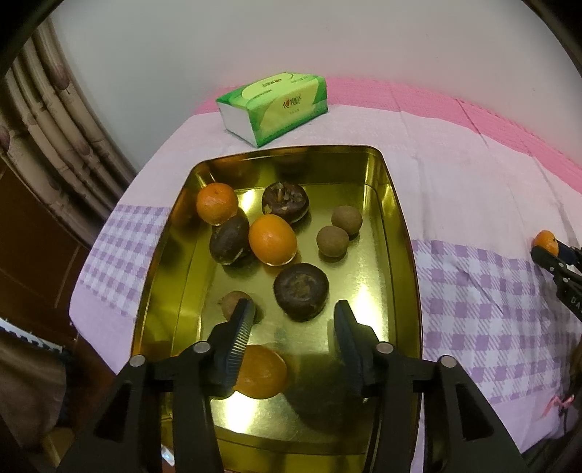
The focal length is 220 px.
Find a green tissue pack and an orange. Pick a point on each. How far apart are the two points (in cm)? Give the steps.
Green tissue pack: pixel (261, 110), depth ≈ 23.4 cm
Orange: pixel (271, 237), depth ≈ 16.2 cm
Difference across the image ≈ 15.9 cm
Depth difference = 23.4 - 16.2 = 7.2 cm
Total distance = √(difference across the image² + depth difference²) = √(15.9² + 7.2²) = 17.5 cm
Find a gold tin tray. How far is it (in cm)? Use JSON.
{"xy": [314, 427], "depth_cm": 11.6}
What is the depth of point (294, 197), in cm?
18.7
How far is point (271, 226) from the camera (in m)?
0.165
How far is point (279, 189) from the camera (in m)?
0.183
